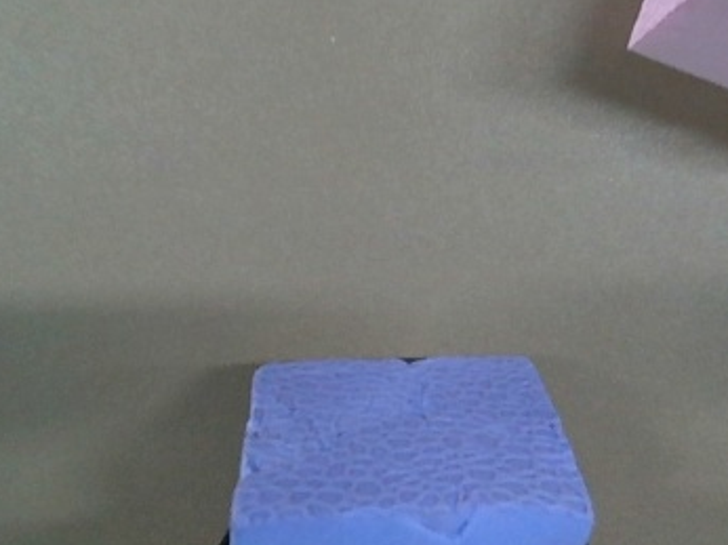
[request] In this picture, how far from the camera is the purple block @ (x=415, y=480)? (Unit: centimeters) Leave out the unit.
[reply] 13.9
[request] Let me know the depth of the point at (x=388, y=426). (Unit: centimeters) Leave out the unit.
[reply] 15.5
[request] distance from camera to the point at (x=207, y=36)? (Unit: centimeters) Leave out the unit.
[reply] 19.7
[request] Need depth of the point at (x=394, y=116) from the camera. (Unit: centimeters) Leave out the unit.
[reply] 19.5
[request] What's the range from the camera to the point at (x=569, y=394)? (Unit: centimeters) Leave out the unit.
[reply] 19.6
[request] Measure how far the point at (x=552, y=188) and the purple block @ (x=415, y=480) are from each other. (Unit: centimeters) Leave out the unit.
[reply] 8.5
[request] What's the camera depth reading for the point at (x=453, y=68)? (Unit: centimeters) Leave out the unit.
[reply] 19.2
